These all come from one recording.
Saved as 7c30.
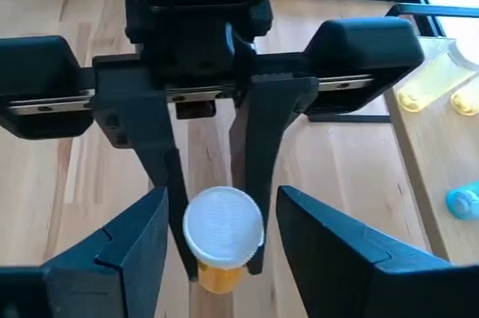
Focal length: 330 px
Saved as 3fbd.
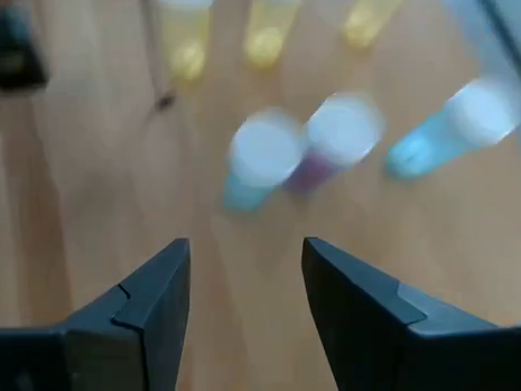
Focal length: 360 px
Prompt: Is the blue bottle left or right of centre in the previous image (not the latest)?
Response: Right.

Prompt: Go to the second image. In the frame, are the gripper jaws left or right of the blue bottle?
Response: Left.

